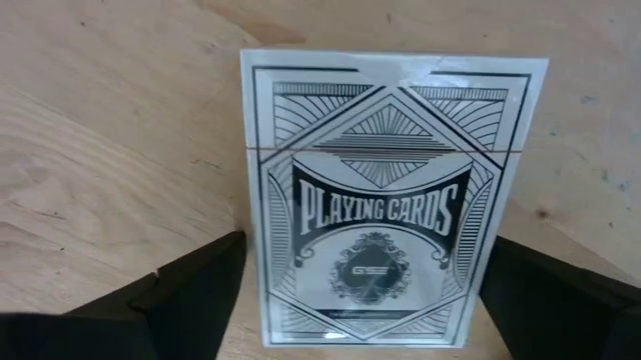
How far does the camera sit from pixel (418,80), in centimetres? 7.0
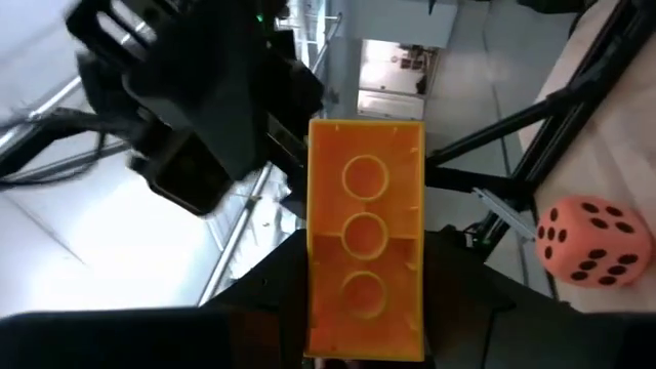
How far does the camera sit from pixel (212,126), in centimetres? 12.5
